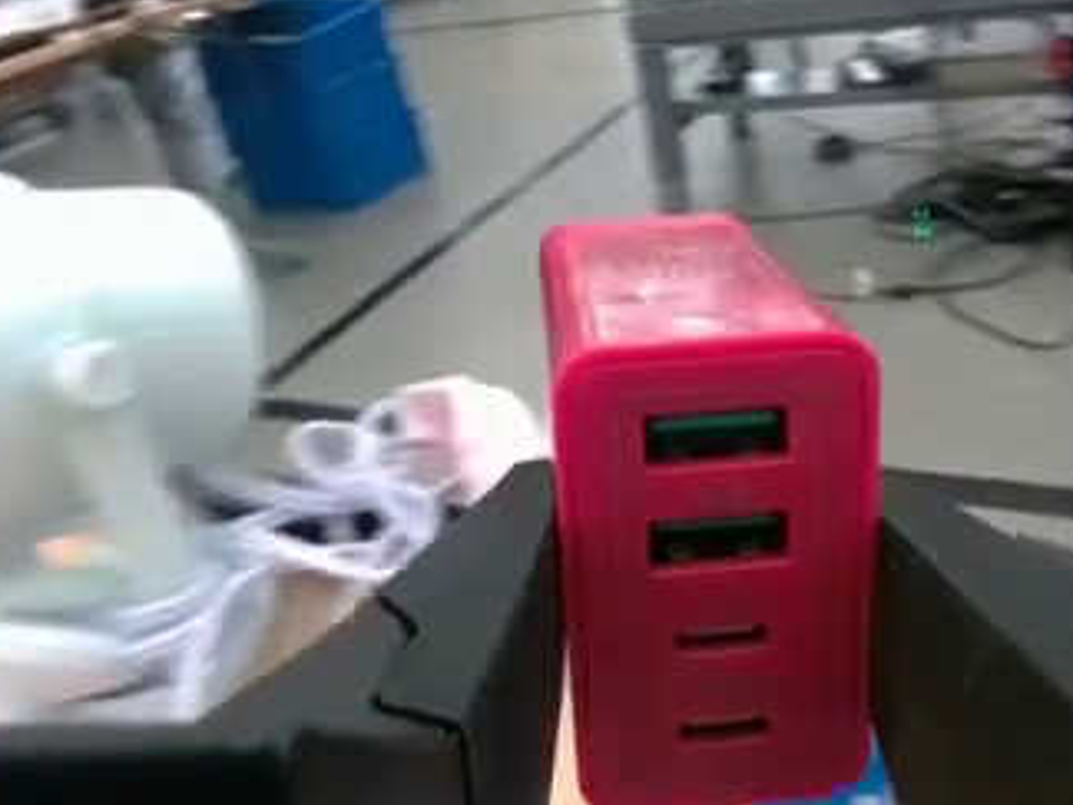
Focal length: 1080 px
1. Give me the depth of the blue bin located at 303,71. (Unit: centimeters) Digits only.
313.5
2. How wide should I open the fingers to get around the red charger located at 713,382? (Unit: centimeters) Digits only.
2.7
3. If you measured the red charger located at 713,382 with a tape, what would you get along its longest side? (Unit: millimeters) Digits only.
61
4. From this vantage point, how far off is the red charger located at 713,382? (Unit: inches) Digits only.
3.4
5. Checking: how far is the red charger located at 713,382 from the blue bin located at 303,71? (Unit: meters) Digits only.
3.258
